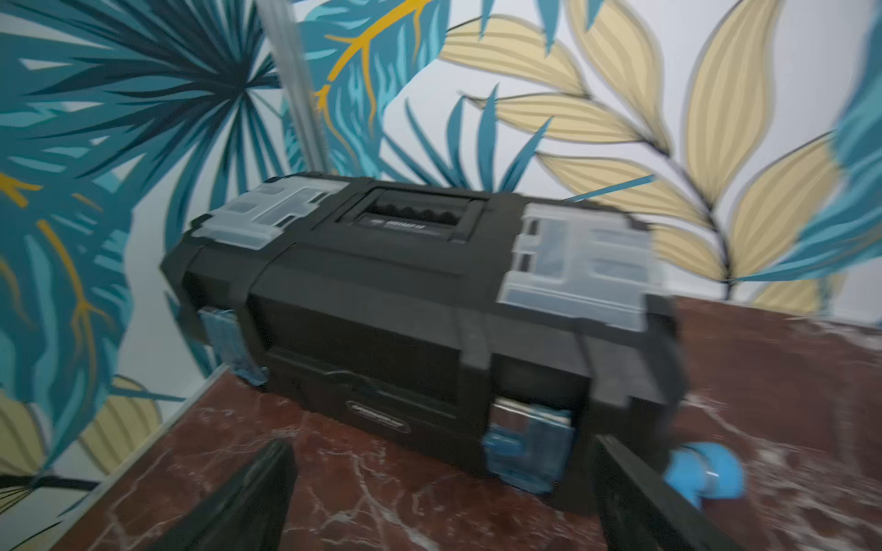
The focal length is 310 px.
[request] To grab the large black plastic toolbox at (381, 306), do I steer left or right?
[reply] Left
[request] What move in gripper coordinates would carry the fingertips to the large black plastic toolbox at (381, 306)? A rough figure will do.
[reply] Left 4 centimetres, down 2 centimetres, forward 11 centimetres
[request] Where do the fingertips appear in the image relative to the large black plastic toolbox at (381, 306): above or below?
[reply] Below
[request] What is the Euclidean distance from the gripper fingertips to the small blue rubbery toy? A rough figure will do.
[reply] 27 centimetres
